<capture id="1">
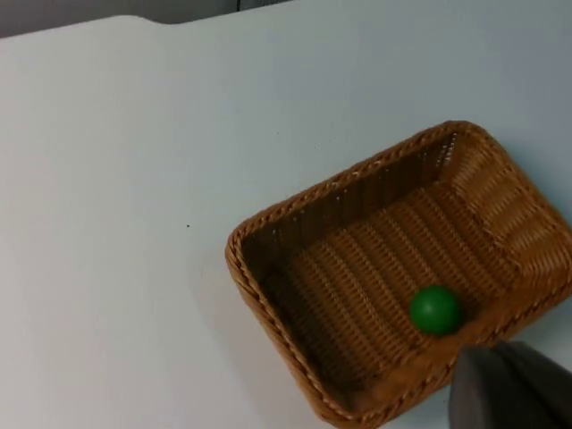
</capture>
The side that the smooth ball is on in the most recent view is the right.
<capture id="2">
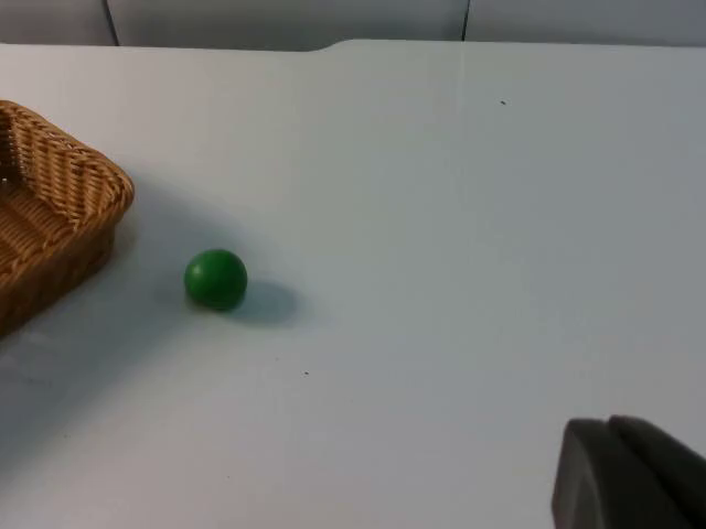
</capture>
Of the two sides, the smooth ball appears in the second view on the left.
